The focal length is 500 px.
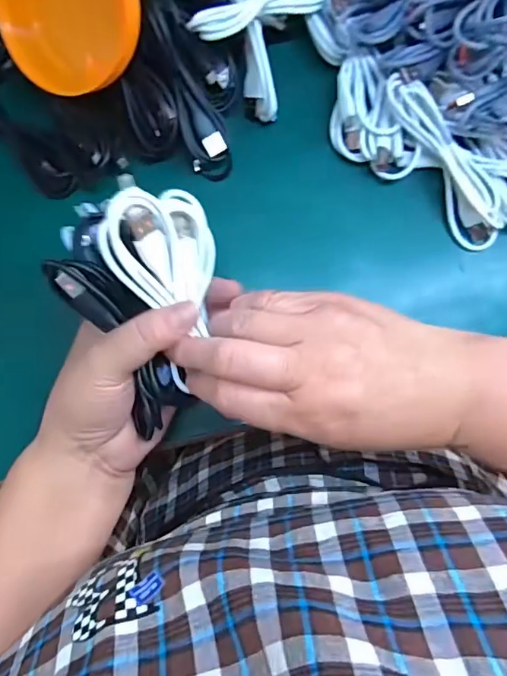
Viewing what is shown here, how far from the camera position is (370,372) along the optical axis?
23.8cm

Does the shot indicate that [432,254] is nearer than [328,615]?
No

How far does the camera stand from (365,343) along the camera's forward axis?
241mm

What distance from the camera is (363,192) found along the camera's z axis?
361 mm

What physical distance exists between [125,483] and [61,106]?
261mm

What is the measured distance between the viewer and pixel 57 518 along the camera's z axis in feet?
0.895

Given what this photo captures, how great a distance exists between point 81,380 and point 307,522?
0.448 feet

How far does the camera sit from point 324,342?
0.234 m

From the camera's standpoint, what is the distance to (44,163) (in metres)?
0.354

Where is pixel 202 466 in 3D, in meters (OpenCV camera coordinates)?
(-0.041, 0.103, 0.398)

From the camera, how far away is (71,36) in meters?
0.334

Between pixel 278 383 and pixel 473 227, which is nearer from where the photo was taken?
pixel 278 383

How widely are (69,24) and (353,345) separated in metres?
0.286

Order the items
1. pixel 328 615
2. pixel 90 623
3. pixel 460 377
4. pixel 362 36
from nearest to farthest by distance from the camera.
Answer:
pixel 328 615 → pixel 90 623 → pixel 460 377 → pixel 362 36

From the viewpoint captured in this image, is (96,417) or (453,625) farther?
(96,417)

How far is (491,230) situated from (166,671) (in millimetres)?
320

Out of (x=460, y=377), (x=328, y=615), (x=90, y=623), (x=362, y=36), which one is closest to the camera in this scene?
(x=328, y=615)

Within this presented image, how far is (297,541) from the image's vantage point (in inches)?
8.95

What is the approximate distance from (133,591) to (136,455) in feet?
0.299

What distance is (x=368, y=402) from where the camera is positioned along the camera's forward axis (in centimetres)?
23.3

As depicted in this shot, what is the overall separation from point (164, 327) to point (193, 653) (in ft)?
0.466

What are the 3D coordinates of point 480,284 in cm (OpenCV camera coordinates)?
(15.7, -3.7, 35.9)

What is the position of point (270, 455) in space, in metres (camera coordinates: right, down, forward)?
(0.012, 0.087, 0.370)
